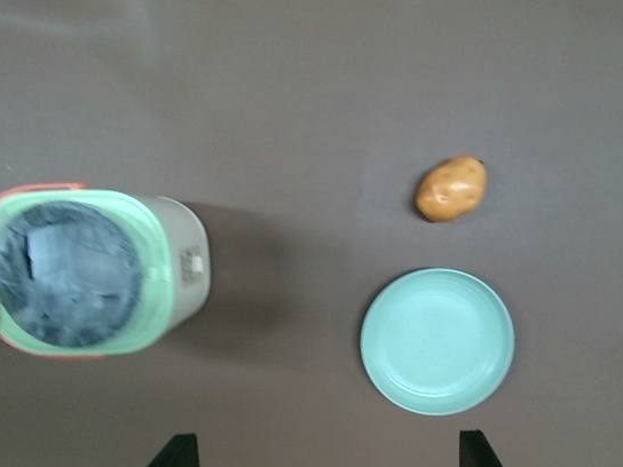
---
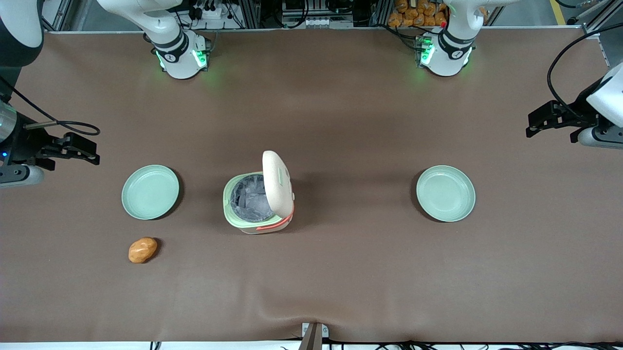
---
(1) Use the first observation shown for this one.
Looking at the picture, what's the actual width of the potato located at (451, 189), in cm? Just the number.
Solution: 9.2
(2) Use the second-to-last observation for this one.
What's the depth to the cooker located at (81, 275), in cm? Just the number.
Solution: 40.7
